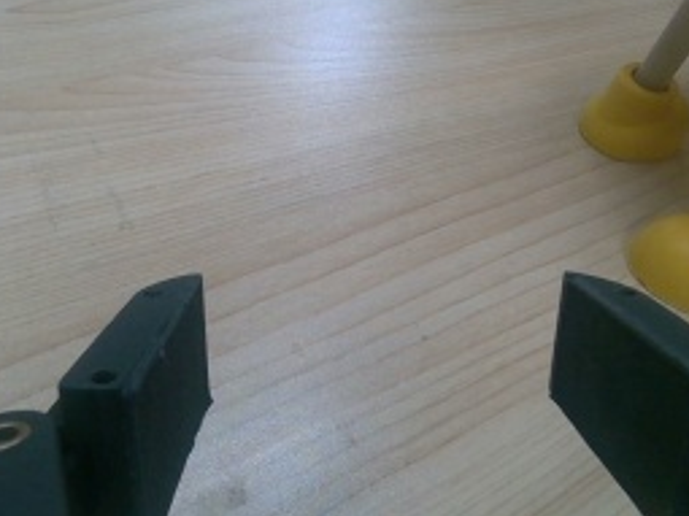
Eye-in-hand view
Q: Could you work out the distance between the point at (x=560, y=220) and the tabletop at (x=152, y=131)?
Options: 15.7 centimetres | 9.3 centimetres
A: 15.7 centimetres
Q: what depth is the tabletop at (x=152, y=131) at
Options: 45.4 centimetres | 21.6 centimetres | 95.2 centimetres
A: 21.6 centimetres
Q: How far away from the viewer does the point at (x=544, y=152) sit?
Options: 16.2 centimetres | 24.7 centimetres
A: 24.7 centimetres
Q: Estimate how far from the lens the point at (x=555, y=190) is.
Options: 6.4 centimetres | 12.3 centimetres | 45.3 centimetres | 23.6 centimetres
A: 23.6 centimetres
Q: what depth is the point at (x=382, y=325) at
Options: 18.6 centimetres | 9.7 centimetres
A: 18.6 centimetres
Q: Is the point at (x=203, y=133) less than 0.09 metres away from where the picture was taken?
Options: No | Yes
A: No
